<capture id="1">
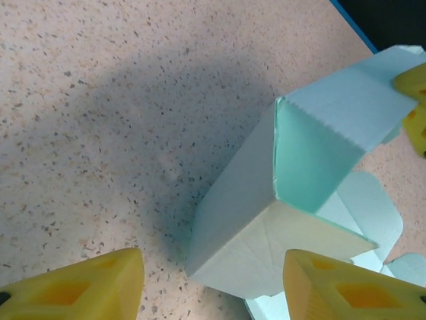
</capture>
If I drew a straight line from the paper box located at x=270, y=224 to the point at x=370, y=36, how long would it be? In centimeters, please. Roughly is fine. My estimate is 62 centimeters.
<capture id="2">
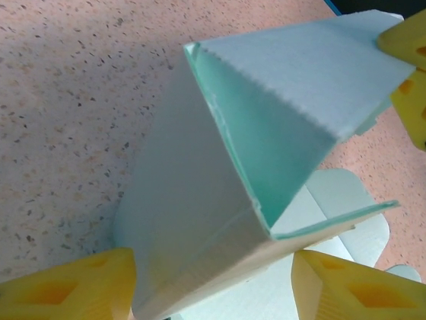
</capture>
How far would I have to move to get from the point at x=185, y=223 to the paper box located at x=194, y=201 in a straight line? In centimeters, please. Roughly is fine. I'd say 1 centimeter.
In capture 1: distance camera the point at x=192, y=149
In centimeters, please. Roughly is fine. Roughly 22 centimeters from the viewpoint.
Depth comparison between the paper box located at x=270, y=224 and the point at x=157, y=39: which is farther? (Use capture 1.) The point at x=157, y=39, I'd say.
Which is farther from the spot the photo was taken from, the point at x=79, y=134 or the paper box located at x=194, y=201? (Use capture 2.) The point at x=79, y=134 is further.
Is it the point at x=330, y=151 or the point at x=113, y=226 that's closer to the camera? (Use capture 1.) The point at x=330, y=151 is closer.
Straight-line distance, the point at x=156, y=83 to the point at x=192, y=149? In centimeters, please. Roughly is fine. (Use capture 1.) 6 centimeters or so.
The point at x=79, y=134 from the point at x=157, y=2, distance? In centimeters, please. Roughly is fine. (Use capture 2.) I'd say 14 centimeters.
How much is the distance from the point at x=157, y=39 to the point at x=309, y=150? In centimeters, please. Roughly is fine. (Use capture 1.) That's roughly 18 centimeters.
